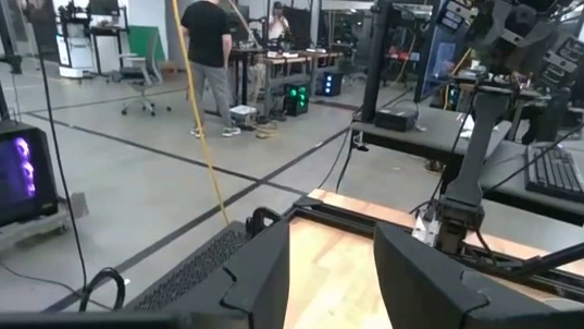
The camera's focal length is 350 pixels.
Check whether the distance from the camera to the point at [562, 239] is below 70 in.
No.
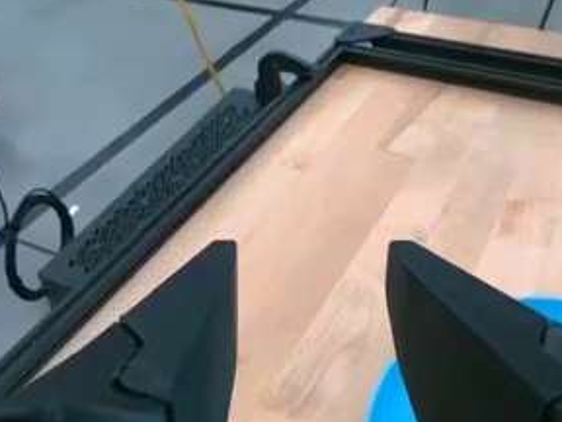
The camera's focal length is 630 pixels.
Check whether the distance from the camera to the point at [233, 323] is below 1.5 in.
No.
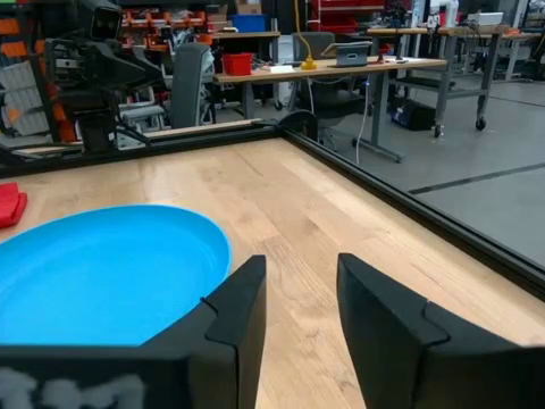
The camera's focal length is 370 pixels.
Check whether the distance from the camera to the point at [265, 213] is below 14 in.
No.
